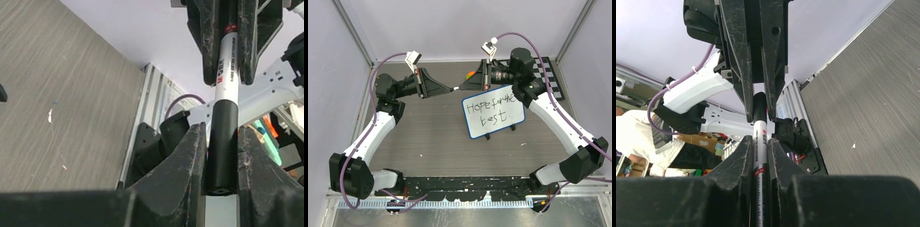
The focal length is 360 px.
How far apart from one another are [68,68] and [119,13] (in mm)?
206

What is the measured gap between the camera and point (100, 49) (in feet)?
2.683

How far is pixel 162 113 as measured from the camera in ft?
2.812

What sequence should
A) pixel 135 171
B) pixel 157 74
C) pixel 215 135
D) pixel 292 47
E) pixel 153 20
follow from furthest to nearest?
pixel 157 74
pixel 153 20
pixel 135 171
pixel 292 47
pixel 215 135

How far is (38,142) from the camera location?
583mm

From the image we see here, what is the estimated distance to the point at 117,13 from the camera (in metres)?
0.839

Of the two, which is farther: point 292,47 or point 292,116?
point 292,116

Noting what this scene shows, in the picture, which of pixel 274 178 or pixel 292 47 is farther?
pixel 292 47

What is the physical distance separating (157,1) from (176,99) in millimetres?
231

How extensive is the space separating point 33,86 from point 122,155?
0.642ft

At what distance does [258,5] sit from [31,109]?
49.9 cm

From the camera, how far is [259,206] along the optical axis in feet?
0.206

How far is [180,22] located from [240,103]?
13.29 inches

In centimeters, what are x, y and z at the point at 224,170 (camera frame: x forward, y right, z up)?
(12.5, 2.5, -2.0)

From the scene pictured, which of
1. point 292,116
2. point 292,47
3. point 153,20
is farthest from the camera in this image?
point 292,116

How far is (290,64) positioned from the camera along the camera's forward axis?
1.710 ft

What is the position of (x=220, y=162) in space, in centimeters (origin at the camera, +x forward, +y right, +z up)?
(12.7, 2.4, -1.8)

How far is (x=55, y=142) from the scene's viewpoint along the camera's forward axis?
23.84 inches

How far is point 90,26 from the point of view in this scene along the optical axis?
0.874m

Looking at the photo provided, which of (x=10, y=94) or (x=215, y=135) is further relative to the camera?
(x=10, y=94)

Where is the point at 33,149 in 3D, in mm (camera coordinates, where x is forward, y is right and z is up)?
(571, -167, -50)

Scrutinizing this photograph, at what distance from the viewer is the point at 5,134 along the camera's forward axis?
55.2cm

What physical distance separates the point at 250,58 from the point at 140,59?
769 millimetres
